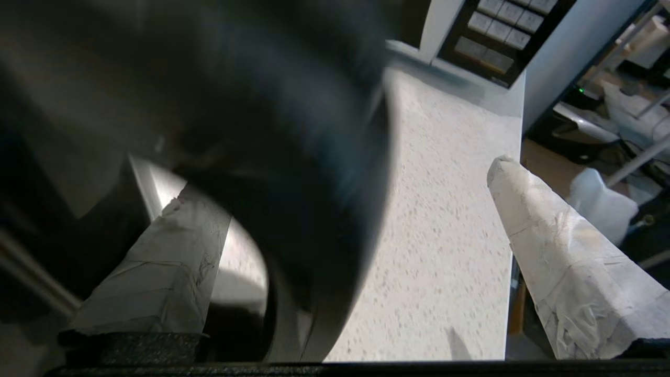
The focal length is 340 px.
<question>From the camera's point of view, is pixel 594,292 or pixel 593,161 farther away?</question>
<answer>Ranking pixel 593,161 and pixel 594,292 by depth, the farther comes out as pixel 593,161.</answer>
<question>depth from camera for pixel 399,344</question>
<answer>The distance between the lens and pixel 399,344 is 0.231 m.</answer>
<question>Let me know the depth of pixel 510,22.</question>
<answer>As far as I can tell, pixel 510,22 is 0.341 m from the camera.</answer>
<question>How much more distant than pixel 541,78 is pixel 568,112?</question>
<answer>Measured from the camera, pixel 568,112 sits behind pixel 541,78 by 0.799 m.</answer>
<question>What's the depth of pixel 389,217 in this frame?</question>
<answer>The photo places pixel 389,217 at a depth of 0.293 m.</answer>
